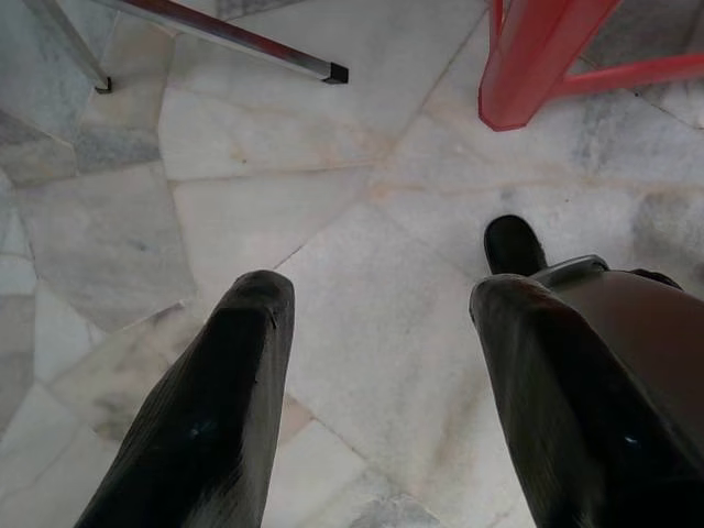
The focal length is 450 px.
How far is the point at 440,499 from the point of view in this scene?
0.679 metres

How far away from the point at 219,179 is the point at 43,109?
360 mm

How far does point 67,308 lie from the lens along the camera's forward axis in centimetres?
80.2

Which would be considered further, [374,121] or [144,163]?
[144,163]

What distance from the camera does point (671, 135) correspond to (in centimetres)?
59.3

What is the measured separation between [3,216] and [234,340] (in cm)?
98.5

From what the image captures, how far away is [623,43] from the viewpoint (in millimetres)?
590

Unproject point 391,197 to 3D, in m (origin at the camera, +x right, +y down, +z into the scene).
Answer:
(0.049, -0.100, 0.659)

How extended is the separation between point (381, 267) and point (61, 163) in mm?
591

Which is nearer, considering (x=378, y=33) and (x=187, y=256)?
(x=378, y=33)

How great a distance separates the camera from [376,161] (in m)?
0.659

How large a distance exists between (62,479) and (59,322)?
0.303 meters

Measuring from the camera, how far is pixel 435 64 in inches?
24.98

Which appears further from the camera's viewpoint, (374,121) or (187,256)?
(187,256)

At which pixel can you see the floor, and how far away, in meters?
[220,197], 0.714 meters

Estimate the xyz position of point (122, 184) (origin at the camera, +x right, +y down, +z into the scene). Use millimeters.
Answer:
(-395, -137, 751)

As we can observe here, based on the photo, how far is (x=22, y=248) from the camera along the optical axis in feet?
2.669

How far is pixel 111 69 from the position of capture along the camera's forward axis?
2.420 ft
